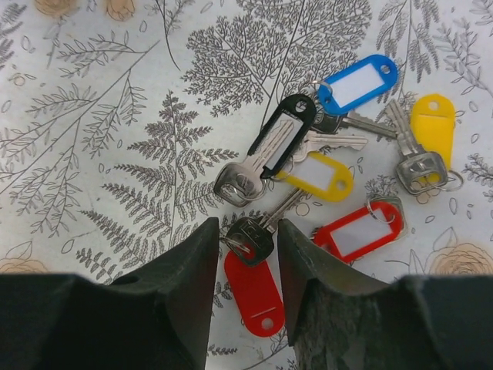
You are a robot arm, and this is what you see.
The red tag seen at (254, 288) measures 2.2 cm across.
The estimate for the length of the red tag seen at (254, 288) is 3.9 cm.
